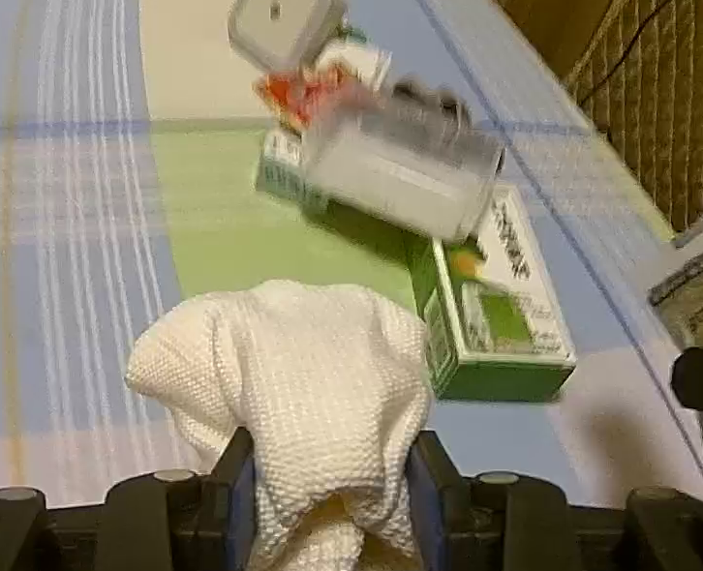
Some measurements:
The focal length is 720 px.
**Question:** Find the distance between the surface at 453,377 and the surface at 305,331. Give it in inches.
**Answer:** 6.3

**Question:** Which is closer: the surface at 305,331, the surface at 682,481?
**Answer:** surface at 305,331

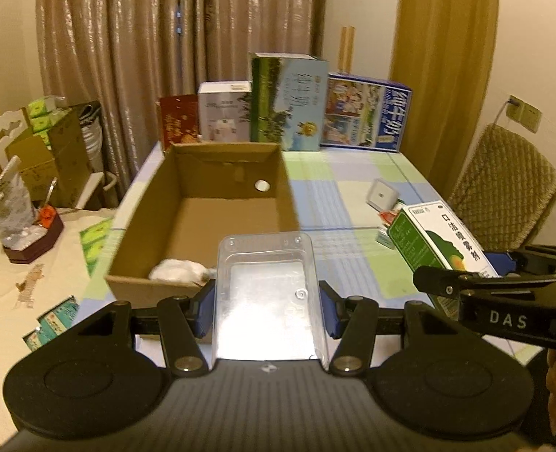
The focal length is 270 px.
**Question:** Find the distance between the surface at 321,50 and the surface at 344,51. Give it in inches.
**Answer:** 16.2

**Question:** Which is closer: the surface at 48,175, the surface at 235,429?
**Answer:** surface at 235,429

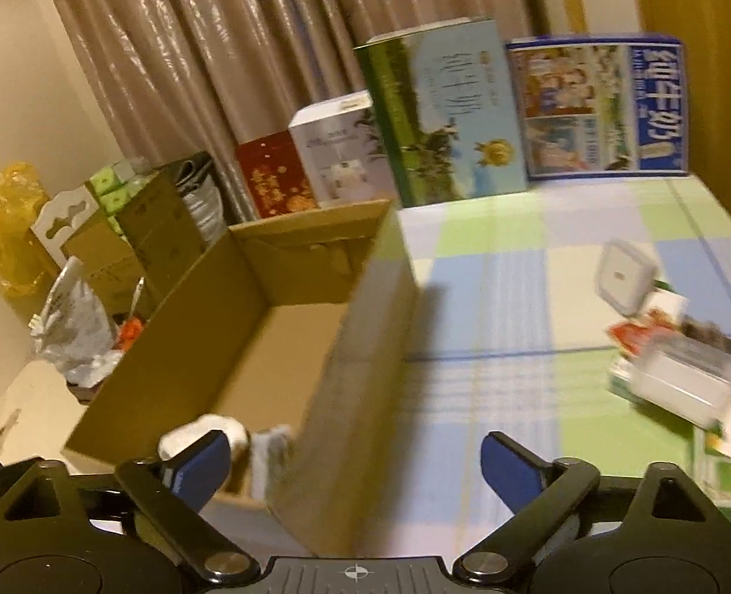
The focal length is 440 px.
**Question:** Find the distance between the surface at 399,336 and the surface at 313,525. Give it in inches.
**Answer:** 8.8

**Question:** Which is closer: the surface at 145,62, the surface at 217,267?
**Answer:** surface at 217,267

